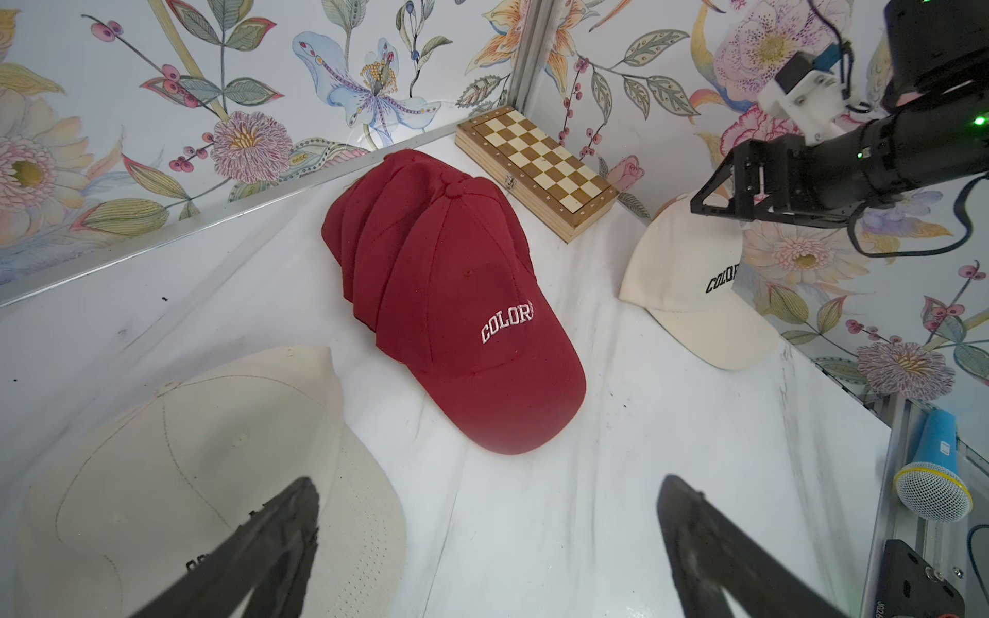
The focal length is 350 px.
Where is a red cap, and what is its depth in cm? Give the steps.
Position in the image: (469, 325)
Endpoints: (418, 218), (522, 451)
Span in the image = sqrt((522 - 418)^2 + (451 - 218)^2) = 255 px
Physical span: about 21.6 cm
Distance = focal length * physical span / span in the image = 350 * 21.6 / 255 = 29.6 cm
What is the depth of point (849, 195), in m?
0.283
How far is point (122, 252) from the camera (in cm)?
35.3
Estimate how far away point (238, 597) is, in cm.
6.7
